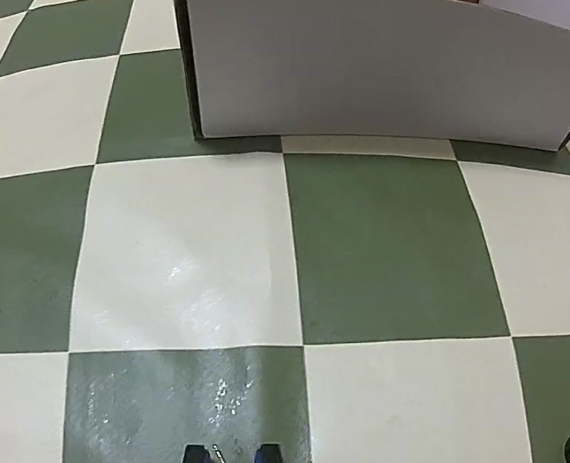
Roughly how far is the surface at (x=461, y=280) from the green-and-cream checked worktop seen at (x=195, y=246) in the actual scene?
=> roughly 3.7 inches
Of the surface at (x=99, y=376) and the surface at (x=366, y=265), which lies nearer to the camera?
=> The surface at (x=99, y=376) is the nearer one.
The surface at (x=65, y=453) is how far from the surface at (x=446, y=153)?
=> About 7.3 inches, straight-line.
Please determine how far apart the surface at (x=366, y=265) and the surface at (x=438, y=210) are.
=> Approximately 1.6 inches.
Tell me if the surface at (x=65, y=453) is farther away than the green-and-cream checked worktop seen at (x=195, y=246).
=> Nope
